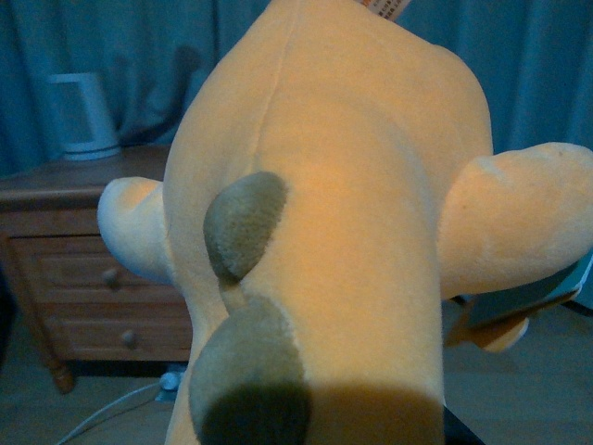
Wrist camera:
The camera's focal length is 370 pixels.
Q1. Report the depth value at the spot at (233,236). Report lengths in mm. Roughly is fine.
A1. The z-distance from the camera to the spot at (233,236) is 62 millimetres.

Q2. What's the depth of the spot at (552,167) in this frame in mm? Roughly is fine.
A2. The picture puts the spot at (552,167) at a depth of 103 millimetres.

Q3. Quick one: depth of the spot at (271,247) in mm? Roughly is fine.
A3. The spot at (271,247) has a depth from the camera of 64 millimetres.

Q4. What's the distance to the spot at (105,37) from the camera position in mm? Roughly is fine.
A4. The estimated depth of the spot at (105,37) from the camera is 876 millimetres.

Q5. How much distance separates the camera from the spot at (74,288) in mm? Roughly is fine.
A5. The distance between the camera and the spot at (74,288) comes out to 740 millimetres.

Q6. What is the true 3D distance from the spot at (74,288) to the spot at (105,37) in mm? Roughly is fine.
A6. The actual distance between the spot at (74,288) and the spot at (105,37) is close to 595 millimetres.

Q7. Tell me how far into the scene the spot at (500,275) sits, measured from the camera. Report lengths in mm. Roughly is fine.
A7. The depth of the spot at (500,275) is 104 millimetres.

